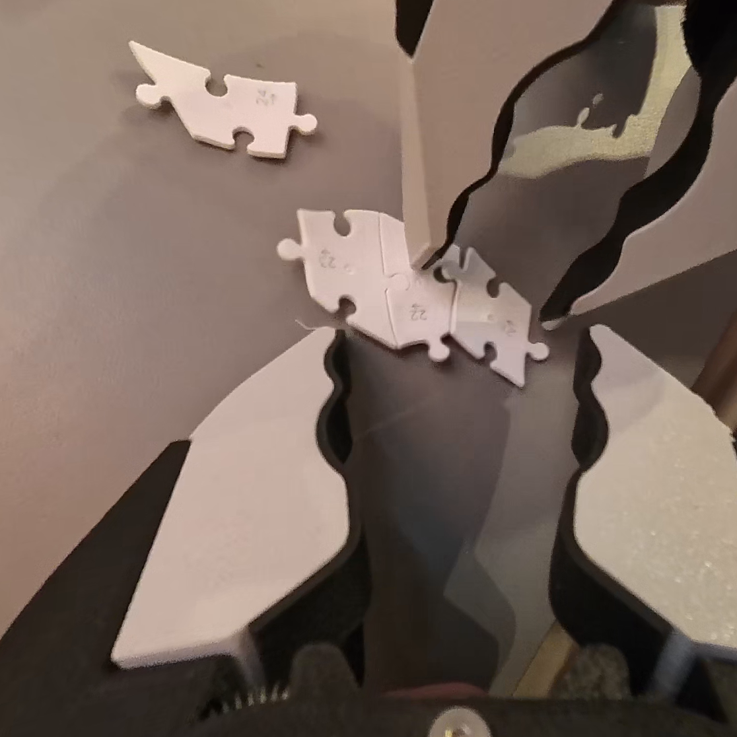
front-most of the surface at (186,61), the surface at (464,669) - the surface at (464,669)
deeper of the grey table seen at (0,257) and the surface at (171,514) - the grey table seen at (0,257)
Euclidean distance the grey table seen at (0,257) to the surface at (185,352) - 44 millimetres
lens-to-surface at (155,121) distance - 153 millimetres
